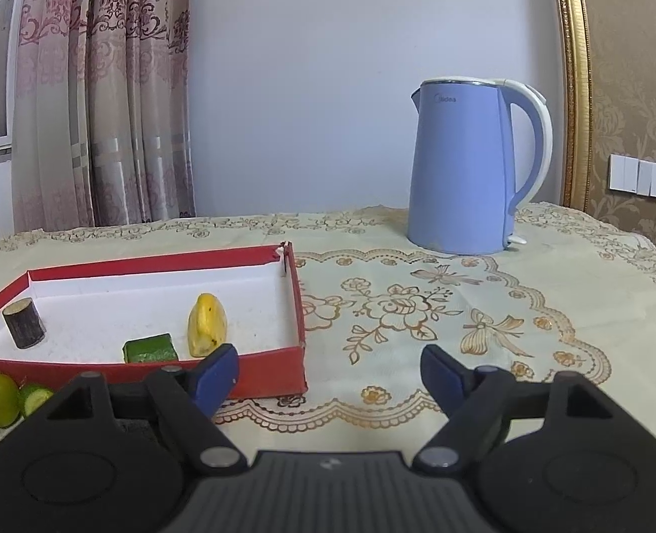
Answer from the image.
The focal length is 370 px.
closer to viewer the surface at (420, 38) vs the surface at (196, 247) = surface at (196, 247)
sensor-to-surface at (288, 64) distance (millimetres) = 1095
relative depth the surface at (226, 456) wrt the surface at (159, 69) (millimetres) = -944
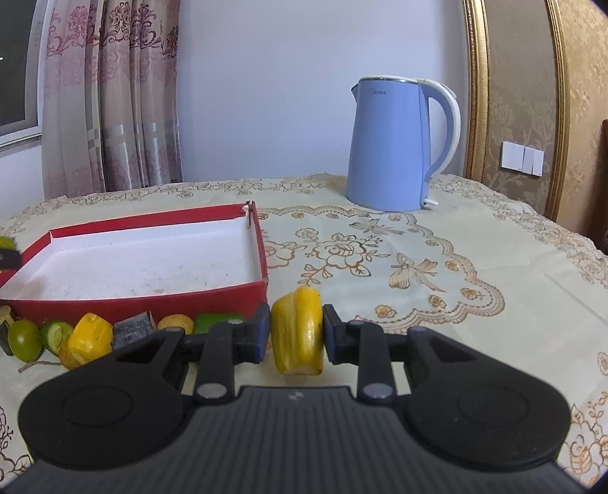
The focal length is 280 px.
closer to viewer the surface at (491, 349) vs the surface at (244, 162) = surface at (491, 349)
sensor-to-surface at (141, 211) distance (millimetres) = 451
